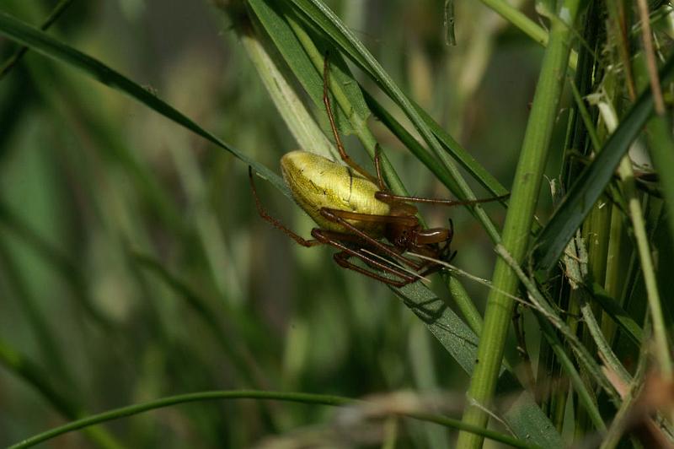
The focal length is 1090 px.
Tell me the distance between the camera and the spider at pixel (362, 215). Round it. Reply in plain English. The camera is 6cm from the spider at pixel (362, 215).
